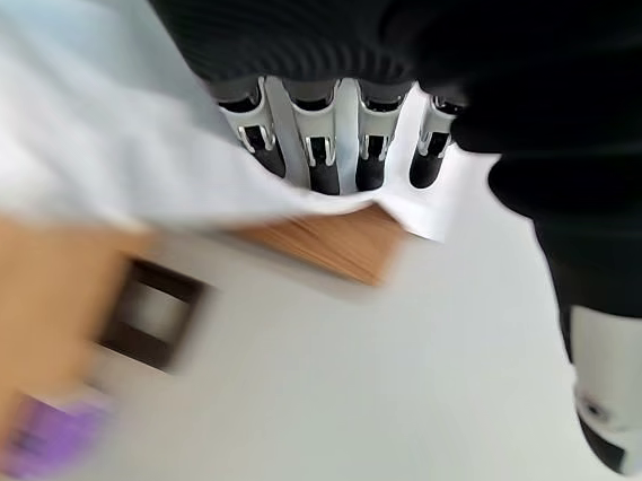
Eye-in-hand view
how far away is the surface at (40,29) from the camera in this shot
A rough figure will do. 17 cm.
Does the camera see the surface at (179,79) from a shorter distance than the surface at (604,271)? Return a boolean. False
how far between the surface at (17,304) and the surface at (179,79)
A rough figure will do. 17 cm.
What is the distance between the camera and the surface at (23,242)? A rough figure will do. 21 cm.
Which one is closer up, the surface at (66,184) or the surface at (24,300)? The surface at (66,184).
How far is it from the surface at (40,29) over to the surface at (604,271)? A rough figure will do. 23 cm.
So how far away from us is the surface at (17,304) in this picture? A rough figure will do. 22 cm.
